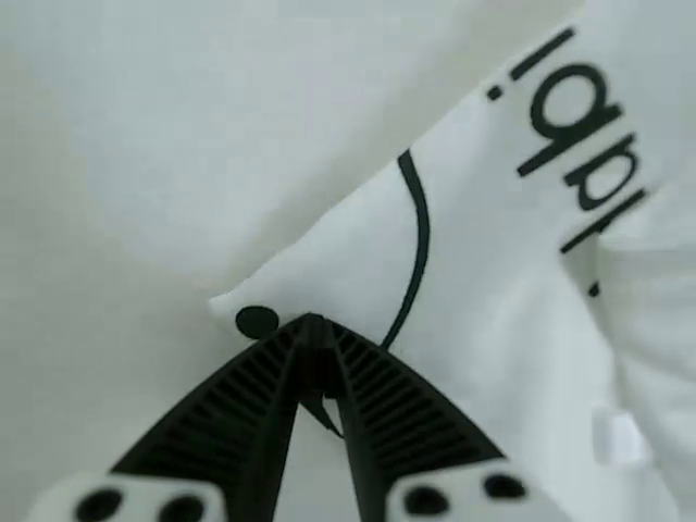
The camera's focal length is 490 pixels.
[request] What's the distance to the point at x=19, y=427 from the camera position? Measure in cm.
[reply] 15.7 cm
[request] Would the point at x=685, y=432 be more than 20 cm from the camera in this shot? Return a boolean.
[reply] False
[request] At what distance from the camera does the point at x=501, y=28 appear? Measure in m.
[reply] 0.115 m
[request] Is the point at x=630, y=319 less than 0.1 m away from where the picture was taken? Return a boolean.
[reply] False
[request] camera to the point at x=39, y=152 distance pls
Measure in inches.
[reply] 4.9 in
